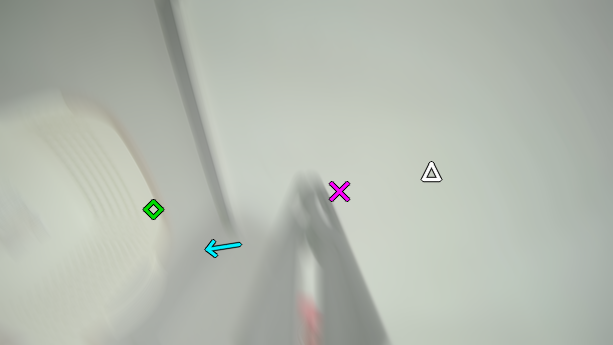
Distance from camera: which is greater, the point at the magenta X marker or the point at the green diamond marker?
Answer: point at the magenta X marker
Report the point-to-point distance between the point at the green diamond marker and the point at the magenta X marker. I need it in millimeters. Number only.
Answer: 335
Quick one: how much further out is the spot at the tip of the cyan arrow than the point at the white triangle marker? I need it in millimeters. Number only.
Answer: 186
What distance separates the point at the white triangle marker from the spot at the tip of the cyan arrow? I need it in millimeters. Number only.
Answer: 554
